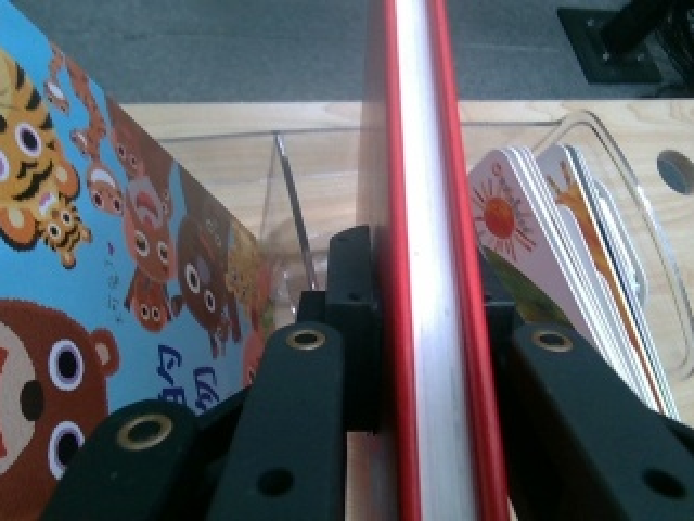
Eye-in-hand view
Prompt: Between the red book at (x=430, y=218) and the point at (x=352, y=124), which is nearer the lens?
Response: The red book at (x=430, y=218)

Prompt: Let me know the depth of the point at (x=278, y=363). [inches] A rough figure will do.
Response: 3 in

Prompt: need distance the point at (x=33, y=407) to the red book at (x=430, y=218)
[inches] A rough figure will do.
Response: 3 in

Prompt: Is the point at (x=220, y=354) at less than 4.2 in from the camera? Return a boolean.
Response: False

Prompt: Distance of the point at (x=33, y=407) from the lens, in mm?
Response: 96 mm

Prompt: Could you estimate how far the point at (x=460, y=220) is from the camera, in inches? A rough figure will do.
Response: 3 in

